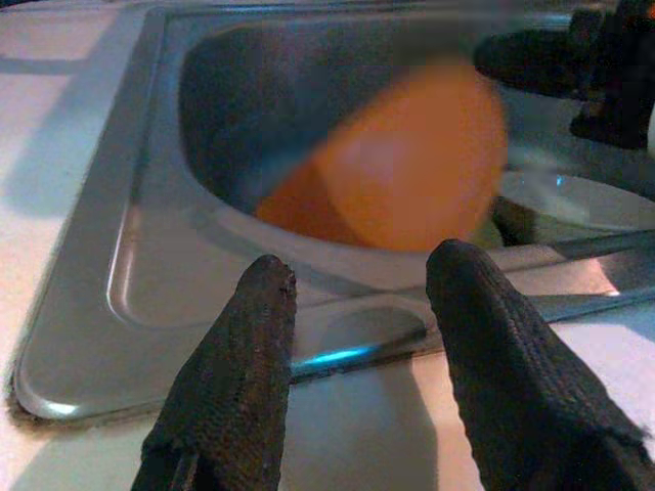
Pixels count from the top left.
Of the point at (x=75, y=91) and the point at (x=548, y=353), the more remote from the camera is the point at (x=75, y=91).
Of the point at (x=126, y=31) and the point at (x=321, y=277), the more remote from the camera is the point at (x=126, y=31).
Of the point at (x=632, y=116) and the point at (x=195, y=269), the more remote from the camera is the point at (x=632, y=116).
